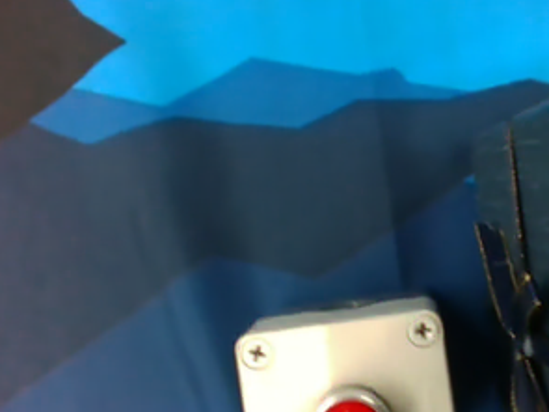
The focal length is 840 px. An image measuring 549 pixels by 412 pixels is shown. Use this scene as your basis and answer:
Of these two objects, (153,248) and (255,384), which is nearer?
(255,384)

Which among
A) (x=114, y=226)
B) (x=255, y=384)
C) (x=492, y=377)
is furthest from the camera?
(x=114, y=226)

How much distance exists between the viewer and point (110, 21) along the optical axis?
0.39 metres

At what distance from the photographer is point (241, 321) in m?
0.38

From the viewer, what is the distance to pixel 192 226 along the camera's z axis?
1.245ft

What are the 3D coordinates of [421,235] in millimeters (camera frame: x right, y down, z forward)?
(65, 13, 366)

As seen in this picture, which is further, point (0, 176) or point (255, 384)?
point (0, 176)

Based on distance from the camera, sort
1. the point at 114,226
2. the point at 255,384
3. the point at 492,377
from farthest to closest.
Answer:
the point at 114,226 > the point at 492,377 > the point at 255,384

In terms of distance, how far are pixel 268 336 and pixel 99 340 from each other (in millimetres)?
117

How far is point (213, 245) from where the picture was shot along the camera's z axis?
1.241 feet

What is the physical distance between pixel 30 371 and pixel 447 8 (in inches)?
9.66

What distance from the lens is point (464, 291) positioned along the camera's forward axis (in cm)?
36.3

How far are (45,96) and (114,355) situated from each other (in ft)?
0.39

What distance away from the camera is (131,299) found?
1.258ft

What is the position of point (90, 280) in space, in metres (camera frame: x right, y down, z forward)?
(-0.081, 0.033, 0.386)

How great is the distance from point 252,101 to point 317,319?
0.12 meters

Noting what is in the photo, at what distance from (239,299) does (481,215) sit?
0.370 ft

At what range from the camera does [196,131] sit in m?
0.38

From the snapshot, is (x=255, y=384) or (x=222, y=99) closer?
(x=255, y=384)

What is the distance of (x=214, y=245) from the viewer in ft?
1.24

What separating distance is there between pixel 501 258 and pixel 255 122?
0.13m

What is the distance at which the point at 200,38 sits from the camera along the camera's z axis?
0.38 m

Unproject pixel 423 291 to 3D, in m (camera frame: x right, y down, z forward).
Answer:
(0.065, 0.038, 0.366)
